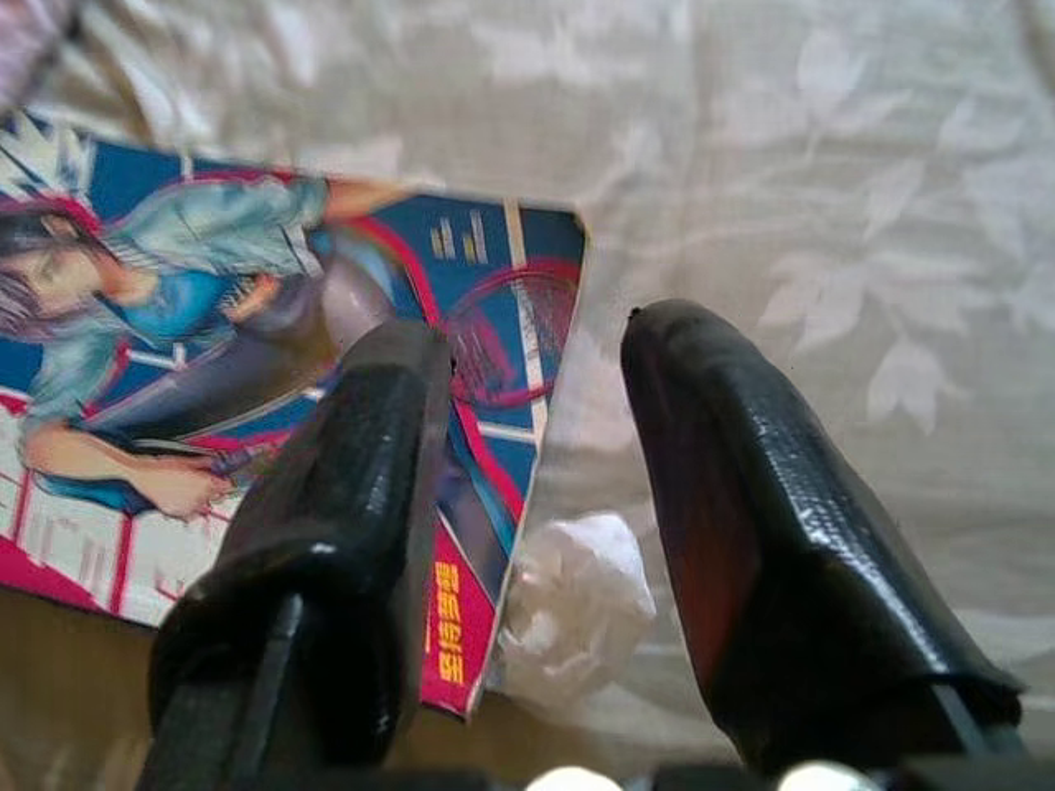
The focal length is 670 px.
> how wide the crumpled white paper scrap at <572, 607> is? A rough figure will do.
Approx. 4 cm.
